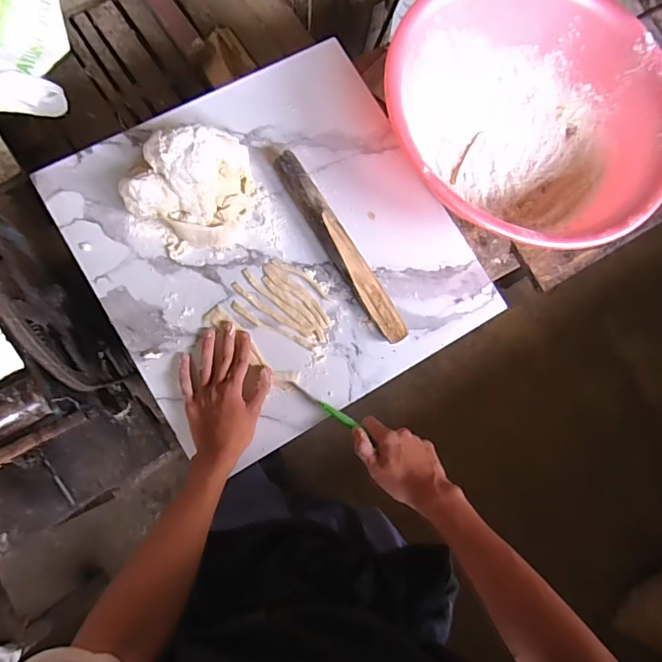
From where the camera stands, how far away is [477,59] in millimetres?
754

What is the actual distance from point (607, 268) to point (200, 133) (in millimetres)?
1670

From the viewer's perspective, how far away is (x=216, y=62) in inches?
43.09

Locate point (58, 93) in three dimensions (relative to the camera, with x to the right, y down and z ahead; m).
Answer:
(-0.491, -0.425, 0.857)

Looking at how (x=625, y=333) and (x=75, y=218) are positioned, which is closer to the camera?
(x=75, y=218)

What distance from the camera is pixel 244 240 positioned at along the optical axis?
2.156 feet

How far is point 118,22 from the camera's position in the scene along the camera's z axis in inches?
44.52

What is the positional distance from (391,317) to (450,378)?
3.552 feet

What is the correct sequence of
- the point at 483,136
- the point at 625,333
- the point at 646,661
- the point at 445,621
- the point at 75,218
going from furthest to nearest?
the point at 625,333 > the point at 646,661 > the point at 483,136 > the point at 75,218 > the point at 445,621

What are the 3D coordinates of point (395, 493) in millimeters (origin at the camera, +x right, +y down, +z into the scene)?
(78, 196, 544)

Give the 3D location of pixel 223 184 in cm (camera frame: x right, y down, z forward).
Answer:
(-14.3, -19.5, 63.0)

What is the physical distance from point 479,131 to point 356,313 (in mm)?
355

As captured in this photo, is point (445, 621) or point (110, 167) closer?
point (445, 621)

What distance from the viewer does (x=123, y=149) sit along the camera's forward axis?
0.67 metres

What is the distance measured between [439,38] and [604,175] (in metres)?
0.33

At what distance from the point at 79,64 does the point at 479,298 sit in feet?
3.41

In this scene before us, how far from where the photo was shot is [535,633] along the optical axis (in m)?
0.41

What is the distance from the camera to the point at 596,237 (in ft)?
1.99

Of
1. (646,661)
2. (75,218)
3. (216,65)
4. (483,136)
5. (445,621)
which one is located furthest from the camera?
(646,661)

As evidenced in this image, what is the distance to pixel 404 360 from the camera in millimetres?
653

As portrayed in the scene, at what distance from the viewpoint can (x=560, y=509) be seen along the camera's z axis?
1668mm

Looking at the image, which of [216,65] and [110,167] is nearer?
[110,167]

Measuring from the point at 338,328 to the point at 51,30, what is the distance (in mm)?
780
